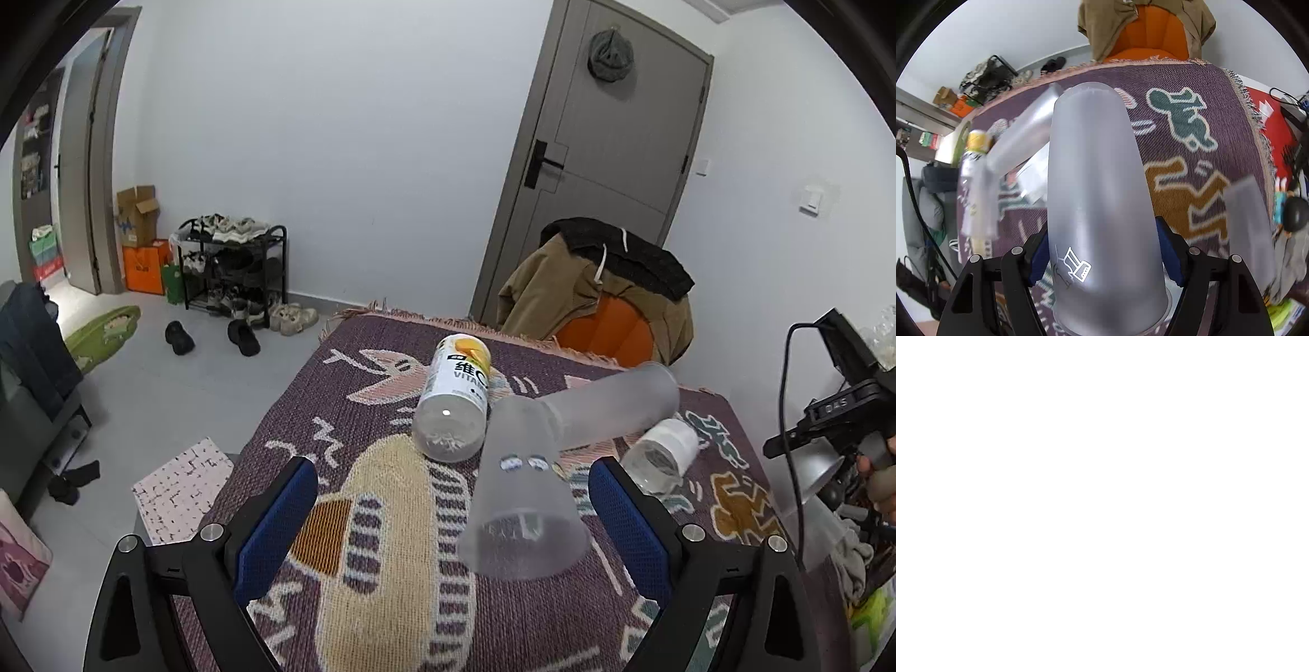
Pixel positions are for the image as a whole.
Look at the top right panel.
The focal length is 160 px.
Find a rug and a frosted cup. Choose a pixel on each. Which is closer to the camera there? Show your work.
Rug: at (1218, 134), depth ≈ 21.3 cm
Frosted cup: at (1099, 196), depth ≈ 8.8 cm
Compare the depths: 8.8 < 21.3
Answer: frosted cup
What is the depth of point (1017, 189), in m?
0.281
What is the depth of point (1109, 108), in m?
0.118
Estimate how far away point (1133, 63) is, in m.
0.272
